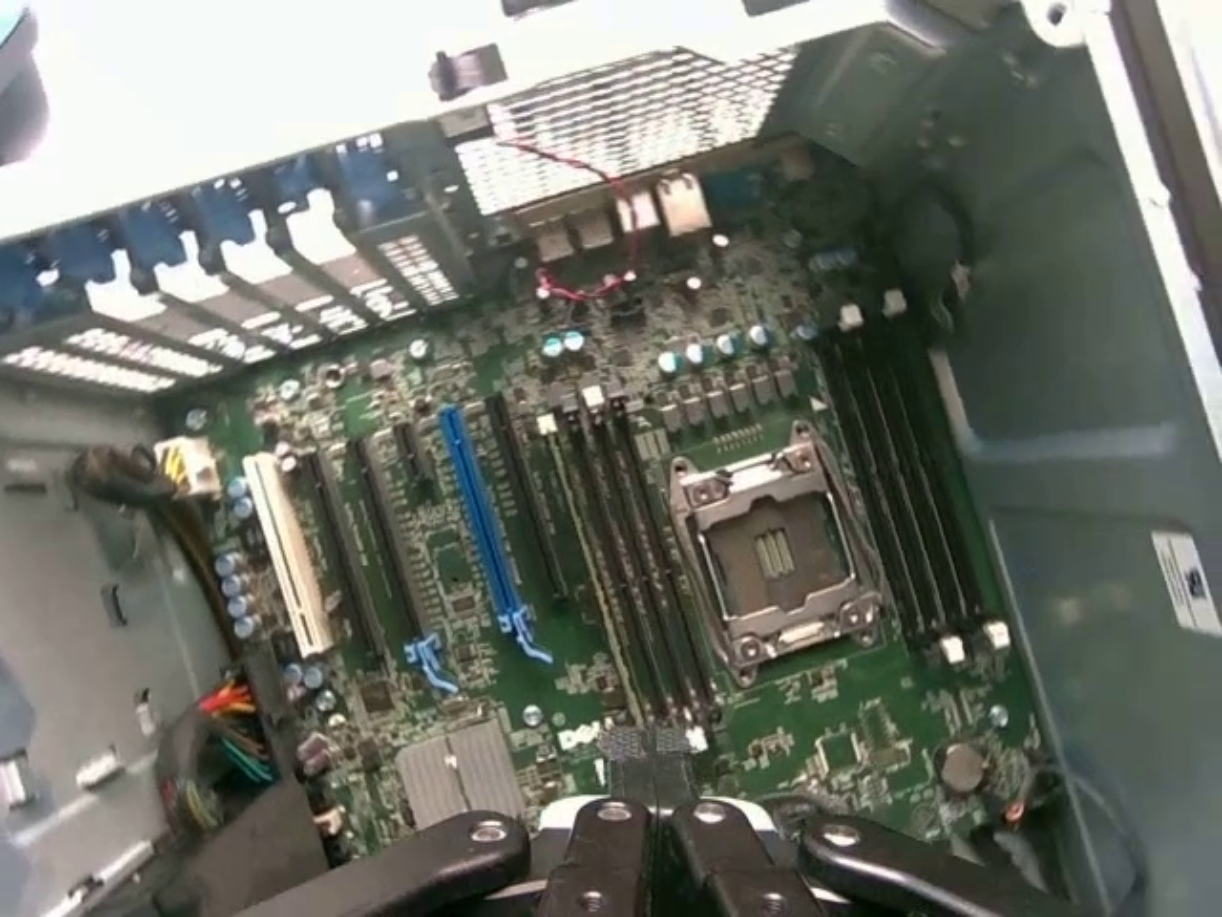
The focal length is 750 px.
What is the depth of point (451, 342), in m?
0.328
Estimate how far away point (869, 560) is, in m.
0.328
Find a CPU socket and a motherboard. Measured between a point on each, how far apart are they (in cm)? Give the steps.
CPU socket: at (778, 545), depth ≈ 32.8 cm
Motherboard: at (531, 520), depth ≈ 31.7 cm
Difference in the image plane ≈ 10.7 cm
Depth difference = 32.8 - 31.7 = 1.1 cm
Distance = √(difference in the image plane² + depth difference²) = √(10.7² + 1.1²) = 10.8 cm
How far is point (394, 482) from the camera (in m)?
0.326
